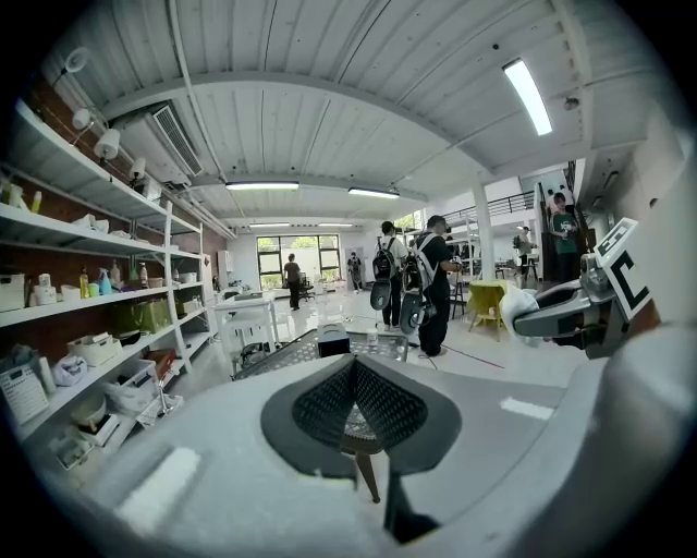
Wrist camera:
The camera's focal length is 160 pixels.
Question: What's the distance to the dark upright box at column 333, row 342 from the camera position?
Answer: roughly 0.74 meters

Question: The spot at column 279, row 303 nearer to the lens than the spot at column 459, row 363? (yes/no)
Answer: no

Question: Is the spot at column 418, row 199 further back in the scene than the spot at column 248, row 251? (yes/no)
Answer: no

Question: Depth reading at the spot at column 285, row 226?
Answer: roughly 4.73 meters

Question: Guess how far the spot at column 392, row 304 is from the lens.
Answer: roughly 2.49 meters

Question: What's the depth to the spot at column 231, row 174?
Answer: roughly 2.23 meters

Question: Distance between the dark upright box at column 333, row 342 and the spot at column 231, row 174 please
Answer: roughly 3.21 meters

